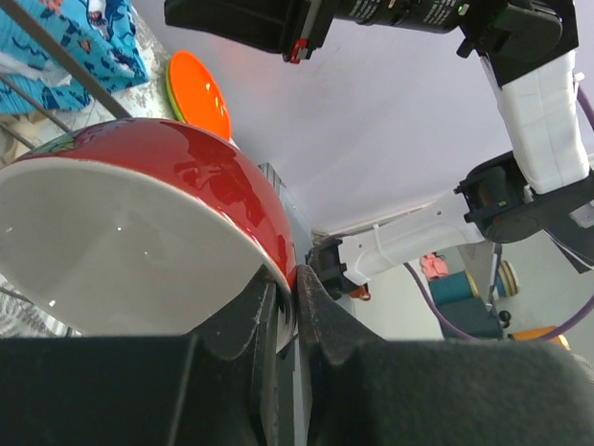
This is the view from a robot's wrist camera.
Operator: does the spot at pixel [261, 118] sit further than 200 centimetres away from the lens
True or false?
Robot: false
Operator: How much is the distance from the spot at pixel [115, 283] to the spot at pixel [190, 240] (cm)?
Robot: 4.0
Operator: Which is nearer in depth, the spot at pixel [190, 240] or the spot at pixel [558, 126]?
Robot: spot at pixel [190, 240]
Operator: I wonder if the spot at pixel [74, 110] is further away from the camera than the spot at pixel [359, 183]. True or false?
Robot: false
